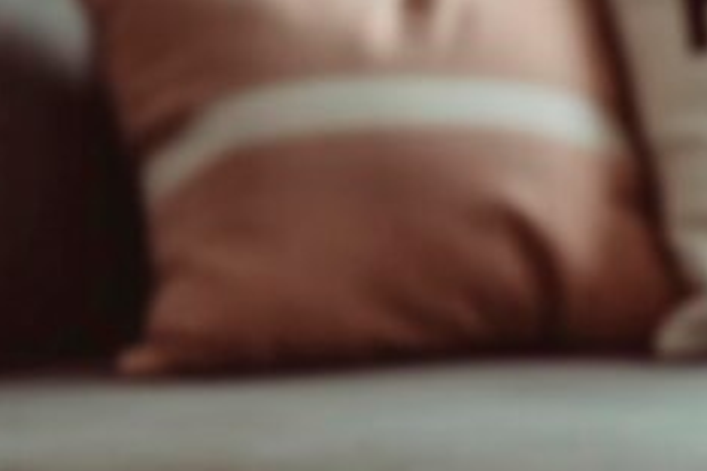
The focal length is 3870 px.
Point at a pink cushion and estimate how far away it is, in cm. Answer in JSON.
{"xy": [371, 150], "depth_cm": 251.2}
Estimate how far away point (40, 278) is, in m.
2.589
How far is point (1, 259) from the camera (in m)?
2.561
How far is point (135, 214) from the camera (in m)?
2.646
